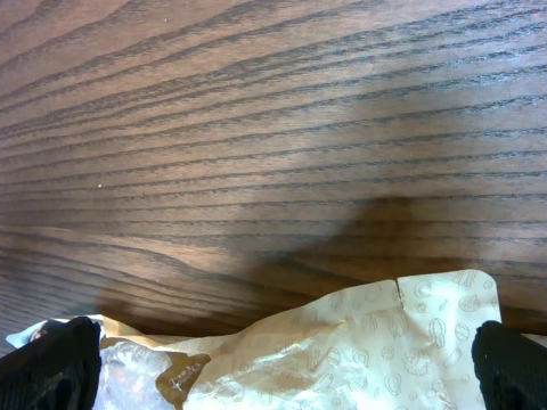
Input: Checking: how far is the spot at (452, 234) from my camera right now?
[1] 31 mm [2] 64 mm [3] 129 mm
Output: [3] 129 mm
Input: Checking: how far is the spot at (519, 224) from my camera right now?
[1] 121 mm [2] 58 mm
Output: [1] 121 mm
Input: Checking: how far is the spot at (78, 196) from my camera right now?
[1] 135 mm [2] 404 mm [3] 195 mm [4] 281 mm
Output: [3] 195 mm
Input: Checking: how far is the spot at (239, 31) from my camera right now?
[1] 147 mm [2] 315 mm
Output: [1] 147 mm
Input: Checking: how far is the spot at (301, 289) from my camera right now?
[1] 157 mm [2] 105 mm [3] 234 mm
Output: [1] 157 mm
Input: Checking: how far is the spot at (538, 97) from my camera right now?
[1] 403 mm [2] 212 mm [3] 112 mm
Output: [3] 112 mm
